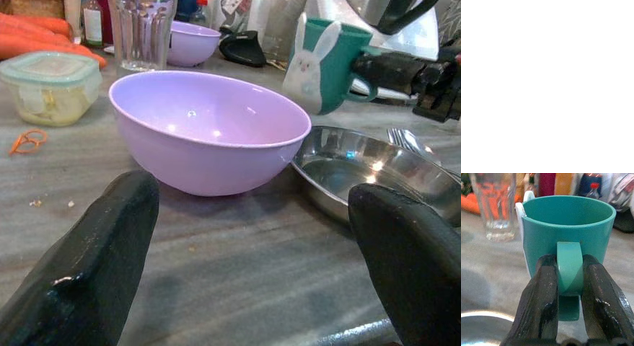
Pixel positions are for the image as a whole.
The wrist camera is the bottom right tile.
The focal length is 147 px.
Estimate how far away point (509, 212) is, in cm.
28.7
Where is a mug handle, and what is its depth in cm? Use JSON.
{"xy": [569, 267], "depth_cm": 7.8}
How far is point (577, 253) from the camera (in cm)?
8.4
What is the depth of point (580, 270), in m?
0.078
